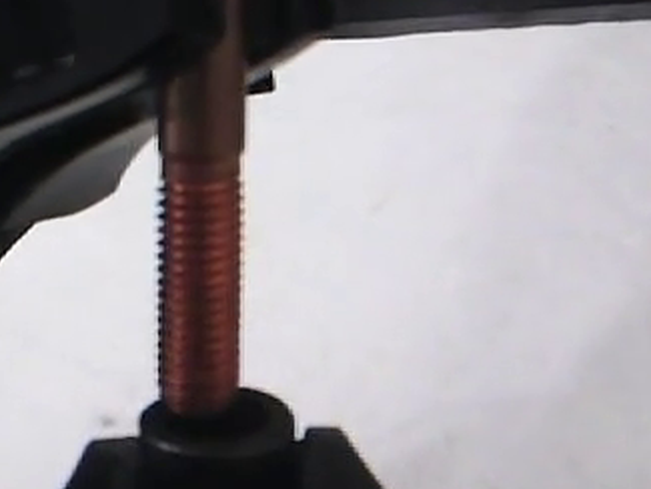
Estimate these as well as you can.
### Okay, how far behind point 157,29 does point 473,307 sit? Tell me briefly.
349 millimeters.

### Depth estimate for point 219,67, please. Tell me briefly.
Looks like 99 millimeters.

### Determine the distance from point 49,105 to point 219,67. Tell me briefly.
Around 22 millimeters, point to point.

### Nearer to camera: point 555,431, or point 193,169? Tell me briefly.
Should be point 193,169.

### camera to point 49,105 distance pls
Tell me briefly.
Roughly 106 millimeters from the viewpoint.

### Estimate depth: point 315,267. Tell me briefly.
I'd say 523 millimeters.

